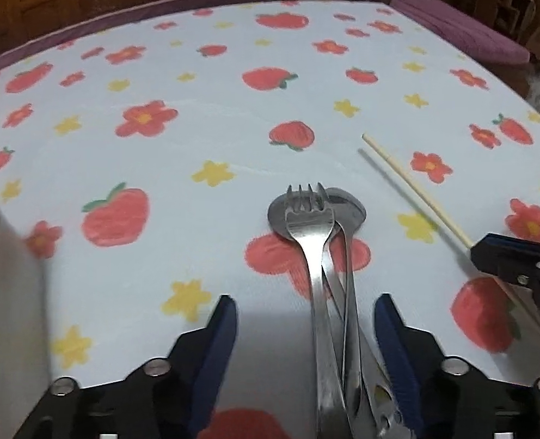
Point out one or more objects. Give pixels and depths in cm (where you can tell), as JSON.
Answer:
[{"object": "grey metal tray", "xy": [8, 284]}, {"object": "steel fork", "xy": [314, 273], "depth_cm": 17.2}, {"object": "chopstick", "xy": [411, 189], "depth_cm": 22.1}]

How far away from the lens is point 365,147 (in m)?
0.246

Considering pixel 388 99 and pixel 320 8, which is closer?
pixel 388 99

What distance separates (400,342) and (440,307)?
0.098 meters

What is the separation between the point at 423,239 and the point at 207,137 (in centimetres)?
17.3

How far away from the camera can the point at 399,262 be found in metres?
0.184

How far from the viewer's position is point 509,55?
735 mm

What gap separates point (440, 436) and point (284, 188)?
177 mm

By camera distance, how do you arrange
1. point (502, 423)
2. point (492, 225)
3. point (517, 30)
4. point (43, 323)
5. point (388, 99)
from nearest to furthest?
1. point (502, 423)
2. point (43, 323)
3. point (492, 225)
4. point (388, 99)
5. point (517, 30)

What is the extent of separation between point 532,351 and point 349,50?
36.7cm

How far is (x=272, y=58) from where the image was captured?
13.44 inches

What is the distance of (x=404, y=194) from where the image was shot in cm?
21.7

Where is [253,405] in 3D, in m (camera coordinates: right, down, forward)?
(-0.009, 0.085, 0.137)

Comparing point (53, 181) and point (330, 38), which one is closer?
point (53, 181)

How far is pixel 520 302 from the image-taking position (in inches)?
6.41

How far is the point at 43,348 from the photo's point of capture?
14.1 cm

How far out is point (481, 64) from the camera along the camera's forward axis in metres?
0.738

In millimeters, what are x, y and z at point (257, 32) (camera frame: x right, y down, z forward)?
(-22, -245, 393)
